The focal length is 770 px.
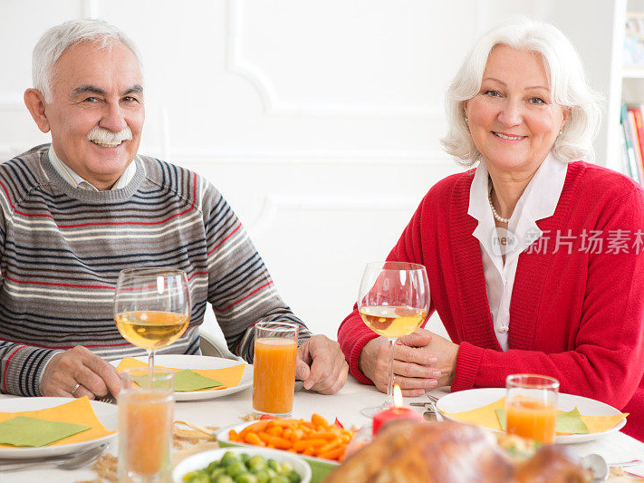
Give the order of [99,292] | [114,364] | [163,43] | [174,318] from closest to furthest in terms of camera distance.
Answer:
[174,318], [114,364], [99,292], [163,43]

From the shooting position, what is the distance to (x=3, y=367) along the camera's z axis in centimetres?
140

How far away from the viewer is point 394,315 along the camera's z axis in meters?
1.24

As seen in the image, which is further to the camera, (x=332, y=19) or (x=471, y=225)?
(x=332, y=19)

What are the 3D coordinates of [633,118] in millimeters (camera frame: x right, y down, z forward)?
(1258, -497, 3089)

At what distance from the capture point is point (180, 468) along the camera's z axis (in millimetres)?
845

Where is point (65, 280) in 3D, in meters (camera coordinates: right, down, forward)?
(-0.58, 0.09, 1.74)

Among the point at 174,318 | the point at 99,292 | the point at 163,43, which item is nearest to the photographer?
the point at 174,318

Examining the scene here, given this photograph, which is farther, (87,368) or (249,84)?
(249,84)

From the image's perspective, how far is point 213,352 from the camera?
75.0 inches

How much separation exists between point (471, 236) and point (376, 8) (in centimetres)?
174

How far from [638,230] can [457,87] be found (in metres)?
0.56

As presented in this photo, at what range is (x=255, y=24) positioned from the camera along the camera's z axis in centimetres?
312

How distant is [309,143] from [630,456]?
7.55ft

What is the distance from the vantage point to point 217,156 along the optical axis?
3.13 m

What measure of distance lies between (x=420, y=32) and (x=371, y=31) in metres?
0.22

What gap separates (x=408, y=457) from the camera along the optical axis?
24.4 inches

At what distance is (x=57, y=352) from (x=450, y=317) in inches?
36.6

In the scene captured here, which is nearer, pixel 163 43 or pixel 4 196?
pixel 4 196

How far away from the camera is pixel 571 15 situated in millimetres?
3241

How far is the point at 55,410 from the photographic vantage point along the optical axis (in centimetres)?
120

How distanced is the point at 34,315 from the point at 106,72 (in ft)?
1.90

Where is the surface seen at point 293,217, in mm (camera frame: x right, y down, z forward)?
(-118, -103, 3245)
